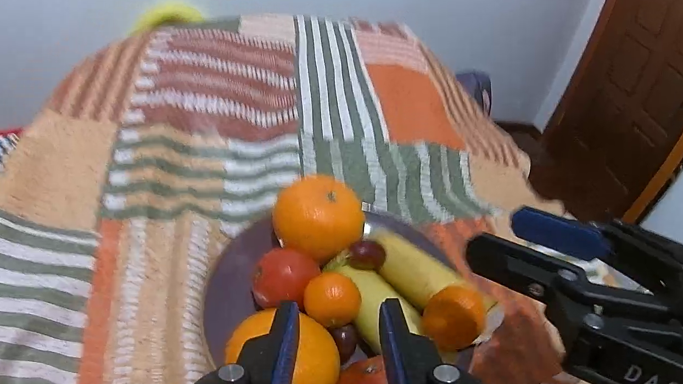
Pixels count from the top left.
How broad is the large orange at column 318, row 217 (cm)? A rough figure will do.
6 centimetres

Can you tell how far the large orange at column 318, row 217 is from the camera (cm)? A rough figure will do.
22 centimetres

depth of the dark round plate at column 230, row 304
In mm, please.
207 millimetres

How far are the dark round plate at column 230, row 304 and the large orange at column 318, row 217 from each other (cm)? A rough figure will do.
8 centimetres

